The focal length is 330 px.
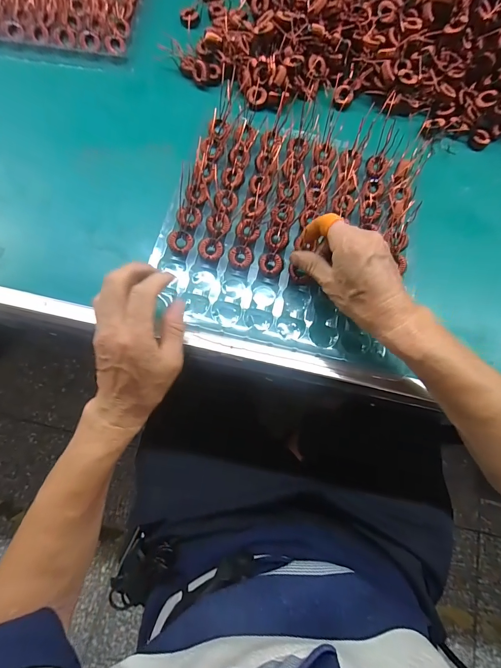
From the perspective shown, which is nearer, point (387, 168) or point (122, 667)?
point (122, 667)

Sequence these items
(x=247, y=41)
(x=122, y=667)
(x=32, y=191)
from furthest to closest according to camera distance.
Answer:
(x=247, y=41)
(x=32, y=191)
(x=122, y=667)

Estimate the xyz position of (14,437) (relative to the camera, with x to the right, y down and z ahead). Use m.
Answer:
(-0.675, 0.295, 0.941)

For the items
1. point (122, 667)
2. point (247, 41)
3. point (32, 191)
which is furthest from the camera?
point (247, 41)

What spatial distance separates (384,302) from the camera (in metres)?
0.290

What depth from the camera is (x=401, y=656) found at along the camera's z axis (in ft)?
0.726

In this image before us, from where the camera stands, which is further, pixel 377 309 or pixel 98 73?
pixel 98 73

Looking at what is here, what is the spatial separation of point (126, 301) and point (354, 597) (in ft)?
1.063

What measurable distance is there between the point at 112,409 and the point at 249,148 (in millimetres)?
338

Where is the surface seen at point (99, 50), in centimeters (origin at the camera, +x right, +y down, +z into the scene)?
(-20.8, -39.1, 45.4)

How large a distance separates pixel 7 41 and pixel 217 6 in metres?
0.304

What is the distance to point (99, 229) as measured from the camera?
376 mm

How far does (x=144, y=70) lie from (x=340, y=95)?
276 millimetres

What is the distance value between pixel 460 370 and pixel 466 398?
2.5 cm

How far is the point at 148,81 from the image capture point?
462 mm

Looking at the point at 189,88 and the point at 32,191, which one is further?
the point at 189,88

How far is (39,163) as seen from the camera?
408 millimetres

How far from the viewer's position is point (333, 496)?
43.5cm

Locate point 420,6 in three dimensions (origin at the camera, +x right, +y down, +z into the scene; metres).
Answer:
(0.222, -0.428, 0.430)

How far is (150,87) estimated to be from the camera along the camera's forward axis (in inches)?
18.09

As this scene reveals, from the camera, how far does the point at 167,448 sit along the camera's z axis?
2.551 ft

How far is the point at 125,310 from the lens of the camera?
269 mm

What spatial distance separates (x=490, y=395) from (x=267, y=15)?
21.02 inches
